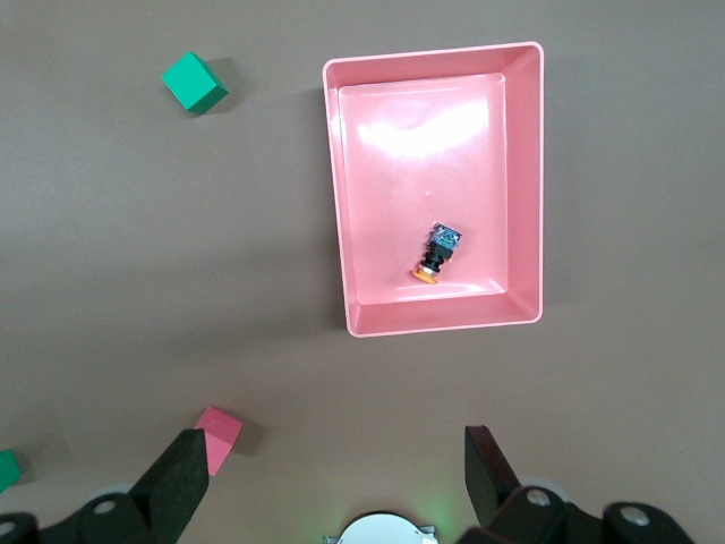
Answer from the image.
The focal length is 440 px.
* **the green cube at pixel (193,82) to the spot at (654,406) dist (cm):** 79.8
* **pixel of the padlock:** no padlock in this image
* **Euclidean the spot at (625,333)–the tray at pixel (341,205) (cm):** 46.1
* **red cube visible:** yes
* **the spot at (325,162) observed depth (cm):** 58.8
